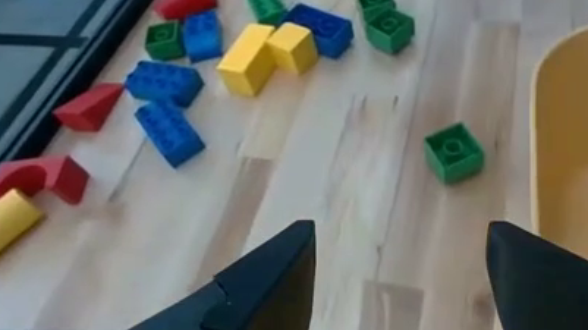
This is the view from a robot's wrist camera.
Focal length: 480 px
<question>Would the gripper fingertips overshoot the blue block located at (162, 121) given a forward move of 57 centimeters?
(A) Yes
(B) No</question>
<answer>A</answer>
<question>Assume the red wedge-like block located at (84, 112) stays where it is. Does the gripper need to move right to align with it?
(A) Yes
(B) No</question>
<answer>B</answer>
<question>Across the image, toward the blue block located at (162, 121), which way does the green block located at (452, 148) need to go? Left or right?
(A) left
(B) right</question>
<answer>A</answer>
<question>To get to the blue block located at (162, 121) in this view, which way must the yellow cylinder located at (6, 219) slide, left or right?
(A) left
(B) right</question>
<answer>B</answer>
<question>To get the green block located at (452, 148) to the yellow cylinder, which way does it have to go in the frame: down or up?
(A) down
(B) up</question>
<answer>A</answer>
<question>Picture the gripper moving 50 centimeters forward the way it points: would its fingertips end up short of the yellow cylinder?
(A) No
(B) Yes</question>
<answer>A</answer>
